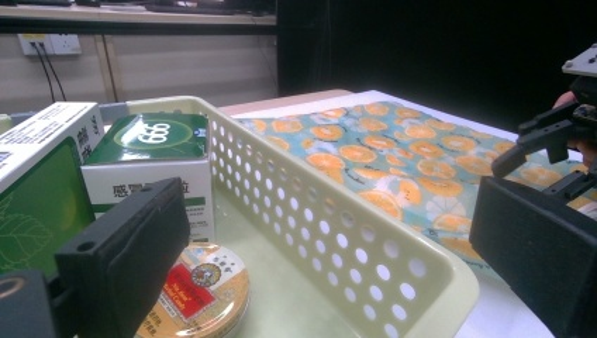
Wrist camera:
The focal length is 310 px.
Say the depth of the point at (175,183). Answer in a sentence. The scene depth at the point at (175,183) is 8.7 cm.
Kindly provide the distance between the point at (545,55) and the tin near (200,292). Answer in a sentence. The distance of the point at (545,55) from the tin near (200,292) is about 83.1 cm.
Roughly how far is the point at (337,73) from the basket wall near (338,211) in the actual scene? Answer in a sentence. In the real scene, the point at (337,73) and the basket wall near (338,211) are separated by 131.1 cm, point to point.
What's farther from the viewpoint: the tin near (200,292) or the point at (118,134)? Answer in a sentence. When the tin near (200,292) and the point at (118,134) are compared by camera distance, the farther is the point at (118,134).
